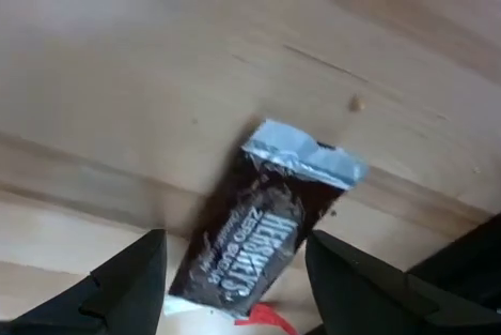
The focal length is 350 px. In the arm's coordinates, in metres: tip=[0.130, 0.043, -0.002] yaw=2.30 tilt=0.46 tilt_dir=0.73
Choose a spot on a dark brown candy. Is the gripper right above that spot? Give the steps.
Dark brown candy: pixel (264, 232)
Spot straight below the gripper: (246, 249)
Error right in the picture ≈ 0.004 m
Error up in the picture ≈ 0.011 m
Picture right, in the arm's axes = (cos(yaw), sin(yaw)) = (cos(2.30), sin(2.30)) = (-0.666, 0.746)
Picture up, in the arm's axes = (-sin(yaw), cos(yaw)) = (-0.746, -0.666)
Move = error right × picture right + error up × picture up = 0.004 × (-0.666, 0.746) + 0.011 × (-0.746, -0.666) = (-0.011, -0.004) m
Goal = tip + move = (0.130, 0.043) + (-0.011, -0.004) = (0.119, 0.039) m
Length of the move = √((-0.011)² + (-0.004)²) = 0.012 m
Lined up (within 0.02 m)? 0.012 < 0.02, so yes
